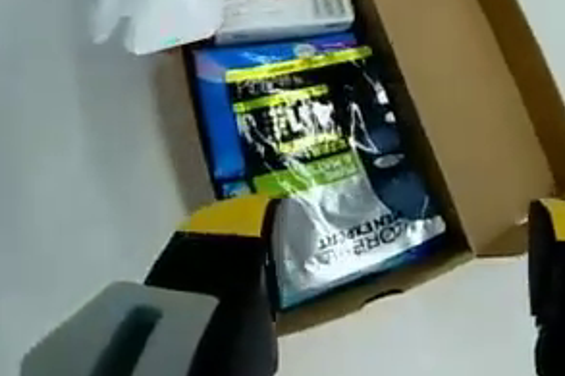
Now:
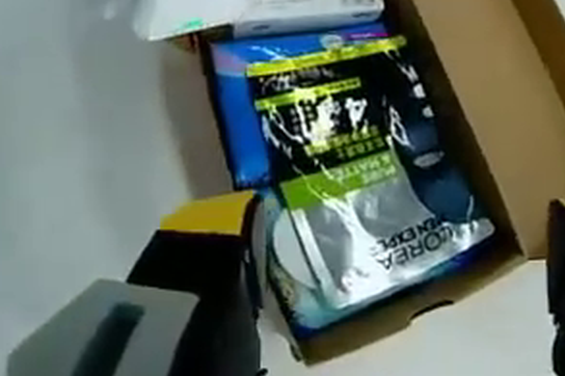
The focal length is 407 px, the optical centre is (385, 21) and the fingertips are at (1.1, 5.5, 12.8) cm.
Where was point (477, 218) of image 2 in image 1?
[430, 216]
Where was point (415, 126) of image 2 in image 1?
[377, 130]
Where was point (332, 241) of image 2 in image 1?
[297, 231]
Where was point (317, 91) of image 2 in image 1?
[287, 96]
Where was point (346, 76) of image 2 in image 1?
[314, 83]
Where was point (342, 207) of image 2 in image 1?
[306, 201]
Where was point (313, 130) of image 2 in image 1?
[283, 131]
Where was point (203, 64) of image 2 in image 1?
[186, 69]
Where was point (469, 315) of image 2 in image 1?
[419, 303]
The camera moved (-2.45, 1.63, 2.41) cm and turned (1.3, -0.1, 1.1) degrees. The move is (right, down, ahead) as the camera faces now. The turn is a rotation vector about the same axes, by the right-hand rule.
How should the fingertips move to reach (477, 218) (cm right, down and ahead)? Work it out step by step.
In image 1: (430, 216)
Lens distortion: too large to triangulate
Estimated depth ≈ 24.2 cm
Right of the camera ≈ 6.0 cm
Down from the camera ≈ 13.0 cm
Offset = (right, down, depth) − fingertips = (6.0, 13.0, 24.2) − (1.1, 5.5, 12.8) = (4.9, 7.5, 11.4) cm
Between the fingers? no
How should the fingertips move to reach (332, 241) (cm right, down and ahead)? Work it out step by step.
In image 1: (297, 231)
Lens distortion: too large to triangulate
Estimated depth ≈ 20.8 cm
Right of the camera ≈ -3.1 cm
Down from the camera ≈ 12.7 cm
Offset = (right, down, depth) − fingertips = (-3.1, 12.7, 20.8) − (1.1, 5.5, 12.8) = (-4.2, 7.2, 8.0) cm
Between the fingers? no
